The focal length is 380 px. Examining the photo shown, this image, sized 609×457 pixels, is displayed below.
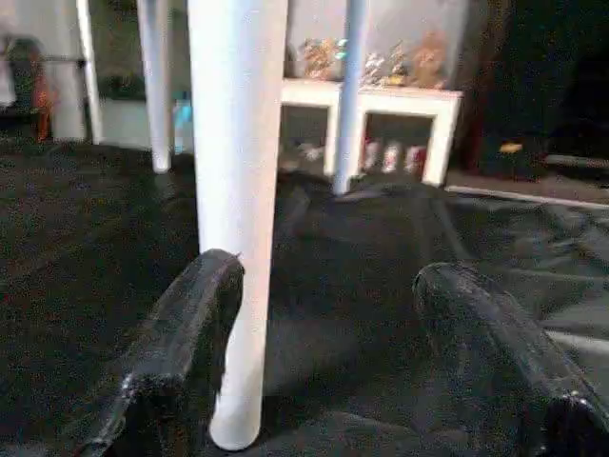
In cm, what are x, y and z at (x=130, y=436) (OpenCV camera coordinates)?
(-2.4, 2.8, 5.3)

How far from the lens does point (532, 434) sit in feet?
0.208

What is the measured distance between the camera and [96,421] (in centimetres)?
5.2

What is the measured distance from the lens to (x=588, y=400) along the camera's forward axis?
0.187 feet

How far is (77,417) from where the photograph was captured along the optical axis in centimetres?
5.3

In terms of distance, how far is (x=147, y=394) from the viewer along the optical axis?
0.181 ft

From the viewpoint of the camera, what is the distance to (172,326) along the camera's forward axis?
67 mm

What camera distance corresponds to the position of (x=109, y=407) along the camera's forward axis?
5.3 cm

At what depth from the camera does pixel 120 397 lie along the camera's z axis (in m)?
0.054

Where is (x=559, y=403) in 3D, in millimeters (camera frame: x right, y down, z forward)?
(41, 26, 58)
